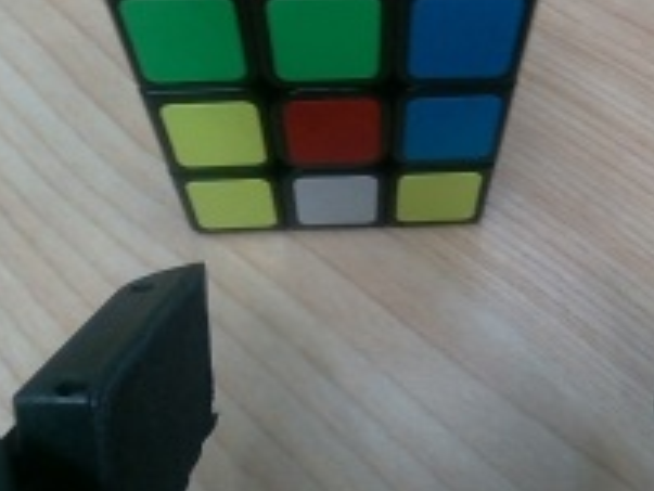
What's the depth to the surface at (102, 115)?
15.4 cm
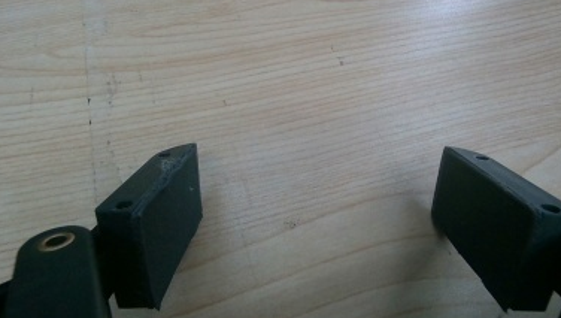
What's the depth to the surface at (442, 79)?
12.6 cm
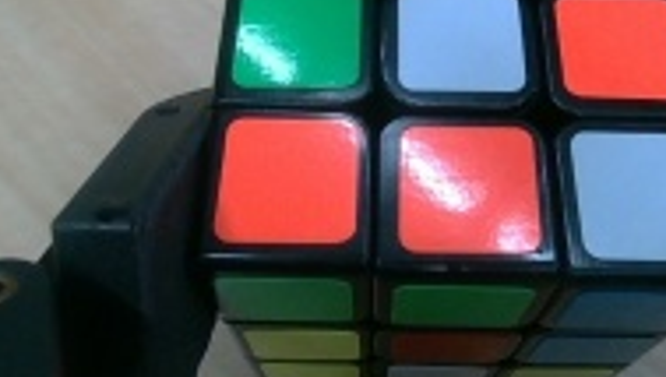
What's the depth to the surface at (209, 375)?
13.0 cm
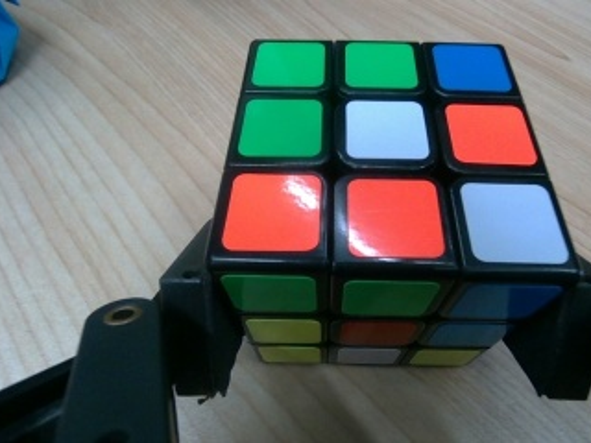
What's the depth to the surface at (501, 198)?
5.7 cm
